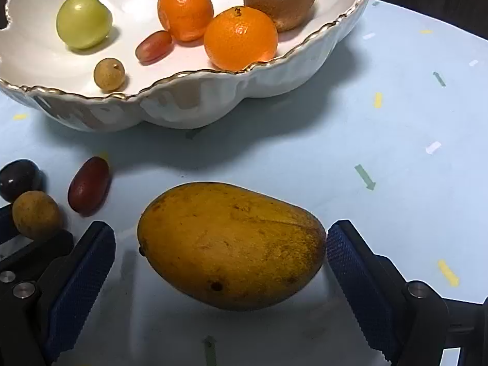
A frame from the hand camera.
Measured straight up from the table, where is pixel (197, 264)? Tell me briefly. Its height is 2.9 centimetres.
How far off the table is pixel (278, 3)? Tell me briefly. It's 4.1 centimetres up.
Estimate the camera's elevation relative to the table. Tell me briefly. The camera is at 13.5 centimetres.
